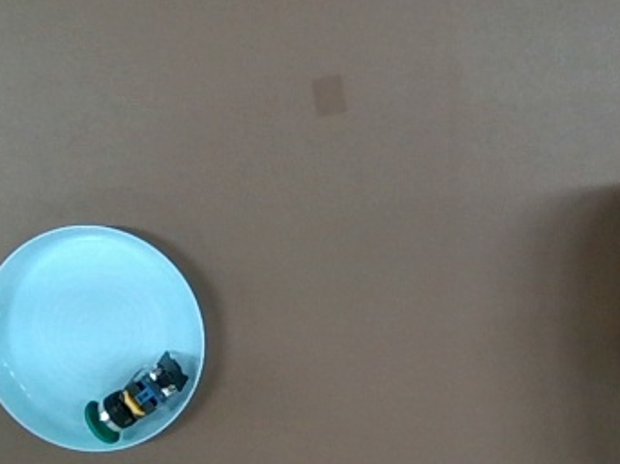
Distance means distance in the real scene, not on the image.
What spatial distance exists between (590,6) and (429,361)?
302 mm

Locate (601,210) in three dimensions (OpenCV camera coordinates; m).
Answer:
(0.226, -0.017, 0.543)

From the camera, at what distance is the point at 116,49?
0.554 meters

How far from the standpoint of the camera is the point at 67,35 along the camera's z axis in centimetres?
55.5

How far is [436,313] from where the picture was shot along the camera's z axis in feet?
1.830

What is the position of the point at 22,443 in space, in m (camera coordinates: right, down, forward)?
(-0.243, 0.179, 0.589)

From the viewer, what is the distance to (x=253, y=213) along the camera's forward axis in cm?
56.0

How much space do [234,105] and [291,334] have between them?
0.189m

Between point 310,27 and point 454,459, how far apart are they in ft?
1.194

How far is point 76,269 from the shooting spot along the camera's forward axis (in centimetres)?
57.0

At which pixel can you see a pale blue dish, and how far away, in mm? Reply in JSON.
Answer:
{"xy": [55, 316], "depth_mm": 576}

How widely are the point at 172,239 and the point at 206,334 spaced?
8.3 centimetres

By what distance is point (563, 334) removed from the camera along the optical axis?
55.4 cm

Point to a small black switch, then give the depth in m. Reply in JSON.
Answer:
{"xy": [140, 394], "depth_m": 0.539}

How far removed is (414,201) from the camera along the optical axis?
0.551 meters

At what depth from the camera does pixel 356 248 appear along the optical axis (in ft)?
1.828
